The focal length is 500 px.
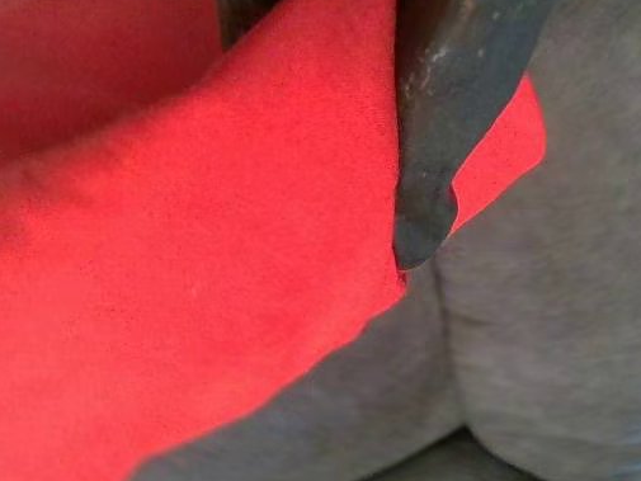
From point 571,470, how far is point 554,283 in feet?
1.01

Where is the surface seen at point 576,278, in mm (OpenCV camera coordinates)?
(158, 24, 311)

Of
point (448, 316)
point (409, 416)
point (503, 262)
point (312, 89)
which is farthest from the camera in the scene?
point (409, 416)

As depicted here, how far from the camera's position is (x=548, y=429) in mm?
477

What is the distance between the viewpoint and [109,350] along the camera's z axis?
0.07 metres

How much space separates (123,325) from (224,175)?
0.02 metres

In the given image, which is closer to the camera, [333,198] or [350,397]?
[333,198]

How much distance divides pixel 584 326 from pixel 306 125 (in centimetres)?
34.5

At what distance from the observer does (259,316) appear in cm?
6.7

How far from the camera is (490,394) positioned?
0.49 metres

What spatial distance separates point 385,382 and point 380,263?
0.44 meters

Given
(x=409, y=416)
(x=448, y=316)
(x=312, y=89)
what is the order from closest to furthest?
1. (x=312, y=89)
2. (x=448, y=316)
3. (x=409, y=416)

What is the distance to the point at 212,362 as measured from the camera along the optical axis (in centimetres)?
7.1

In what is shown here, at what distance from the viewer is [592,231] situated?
28.4cm

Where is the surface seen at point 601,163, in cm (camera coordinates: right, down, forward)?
(14.2, -3.9, 25.5)

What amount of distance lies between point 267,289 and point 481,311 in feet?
1.15

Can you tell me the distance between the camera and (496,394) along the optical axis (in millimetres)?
478

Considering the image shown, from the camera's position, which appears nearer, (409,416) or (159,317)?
(159,317)

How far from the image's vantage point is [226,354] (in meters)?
0.07

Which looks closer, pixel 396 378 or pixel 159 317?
pixel 159 317

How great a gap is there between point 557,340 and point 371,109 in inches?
14.12

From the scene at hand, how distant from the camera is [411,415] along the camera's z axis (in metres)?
0.55

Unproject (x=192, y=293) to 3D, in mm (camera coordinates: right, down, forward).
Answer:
(-16, 7, 63)
